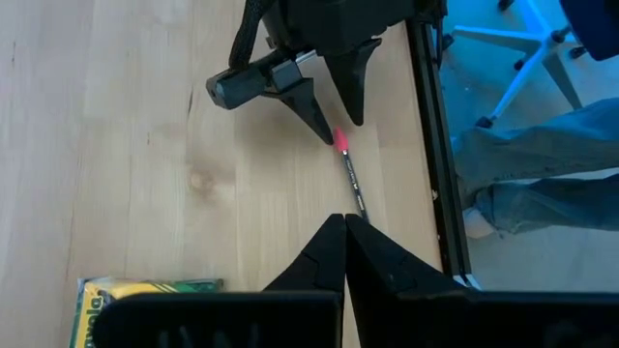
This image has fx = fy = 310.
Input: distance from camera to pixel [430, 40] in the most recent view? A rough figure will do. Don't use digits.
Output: fourteen inches
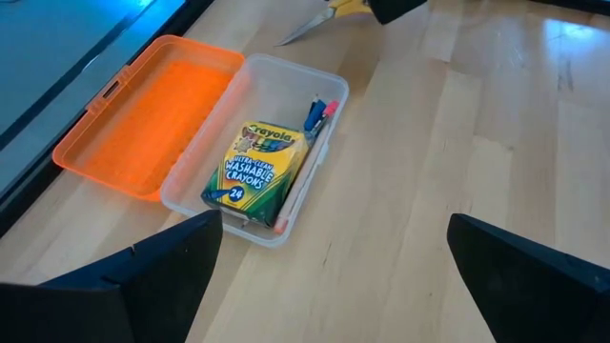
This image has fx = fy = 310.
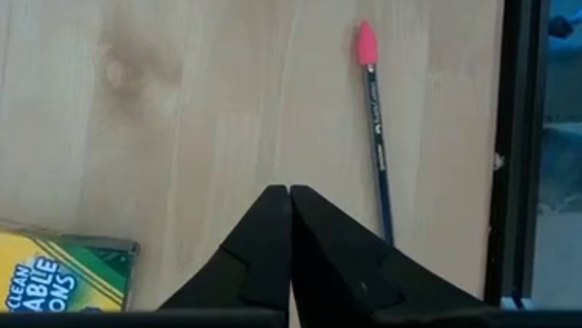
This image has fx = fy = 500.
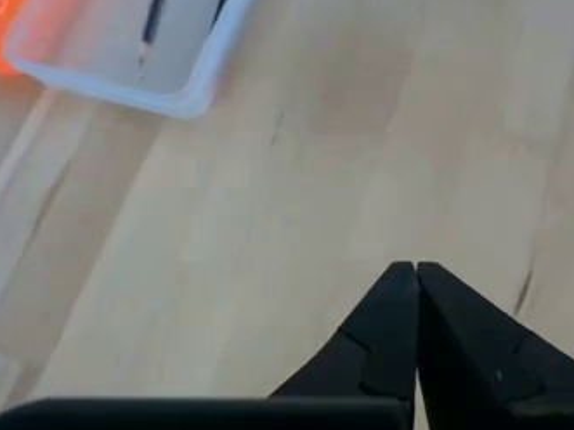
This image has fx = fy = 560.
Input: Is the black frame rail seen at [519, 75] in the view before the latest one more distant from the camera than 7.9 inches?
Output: yes
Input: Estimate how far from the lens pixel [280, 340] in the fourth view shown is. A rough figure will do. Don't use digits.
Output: twelve inches
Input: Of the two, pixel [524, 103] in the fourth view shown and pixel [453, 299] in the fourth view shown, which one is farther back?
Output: pixel [524, 103] in the fourth view shown
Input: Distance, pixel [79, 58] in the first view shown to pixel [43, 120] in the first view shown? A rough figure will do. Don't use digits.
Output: three inches
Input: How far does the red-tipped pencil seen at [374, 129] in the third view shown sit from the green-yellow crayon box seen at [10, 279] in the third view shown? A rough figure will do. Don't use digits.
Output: eight inches
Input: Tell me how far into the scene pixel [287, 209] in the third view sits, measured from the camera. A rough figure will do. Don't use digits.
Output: four inches
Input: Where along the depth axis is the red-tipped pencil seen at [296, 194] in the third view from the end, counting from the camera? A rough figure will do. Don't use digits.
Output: twelve inches
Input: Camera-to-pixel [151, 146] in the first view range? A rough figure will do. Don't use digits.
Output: eleven inches
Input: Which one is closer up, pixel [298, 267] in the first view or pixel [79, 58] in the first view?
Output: pixel [298, 267] in the first view
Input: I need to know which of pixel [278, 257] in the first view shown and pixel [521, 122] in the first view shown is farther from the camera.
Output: pixel [521, 122] in the first view shown
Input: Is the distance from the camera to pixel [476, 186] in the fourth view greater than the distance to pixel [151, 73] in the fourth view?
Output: no
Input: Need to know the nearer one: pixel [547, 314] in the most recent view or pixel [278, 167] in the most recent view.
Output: pixel [547, 314] in the most recent view
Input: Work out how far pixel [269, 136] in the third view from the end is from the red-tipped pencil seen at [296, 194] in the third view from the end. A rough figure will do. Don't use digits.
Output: three inches
